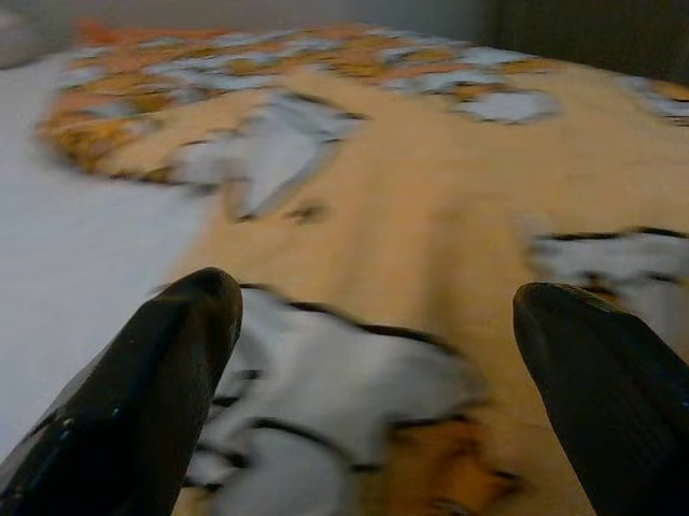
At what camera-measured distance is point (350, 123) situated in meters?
0.393

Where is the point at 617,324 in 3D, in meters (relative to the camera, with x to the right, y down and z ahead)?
(0.048, 0.013, 0.075)

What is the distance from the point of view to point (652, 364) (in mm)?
65

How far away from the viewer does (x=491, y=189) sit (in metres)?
0.294

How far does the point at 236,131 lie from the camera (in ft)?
1.335

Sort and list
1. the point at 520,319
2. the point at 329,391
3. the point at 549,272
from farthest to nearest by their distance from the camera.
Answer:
the point at 549,272
the point at 329,391
the point at 520,319

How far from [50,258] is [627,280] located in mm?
451

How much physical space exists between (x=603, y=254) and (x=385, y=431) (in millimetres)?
217

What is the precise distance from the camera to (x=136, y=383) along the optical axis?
0.061 m

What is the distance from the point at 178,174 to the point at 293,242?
18.2cm

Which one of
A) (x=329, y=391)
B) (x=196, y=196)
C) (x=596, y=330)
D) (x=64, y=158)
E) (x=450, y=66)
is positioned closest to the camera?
(x=596, y=330)

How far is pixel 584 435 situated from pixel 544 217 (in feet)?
0.991

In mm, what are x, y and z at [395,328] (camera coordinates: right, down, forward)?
(32, 46, 262)

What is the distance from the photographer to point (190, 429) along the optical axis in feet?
0.252

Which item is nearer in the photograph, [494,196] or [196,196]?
[494,196]

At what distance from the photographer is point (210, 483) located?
224mm

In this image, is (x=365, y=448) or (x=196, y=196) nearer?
(x=365, y=448)

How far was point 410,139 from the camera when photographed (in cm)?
34.9

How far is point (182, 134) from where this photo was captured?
1.509ft

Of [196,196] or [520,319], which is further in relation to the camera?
[196,196]

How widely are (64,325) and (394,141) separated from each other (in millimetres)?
272

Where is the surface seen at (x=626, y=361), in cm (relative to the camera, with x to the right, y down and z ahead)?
(4.4, 1.7, 6.7)

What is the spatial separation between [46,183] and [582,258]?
20.67 inches
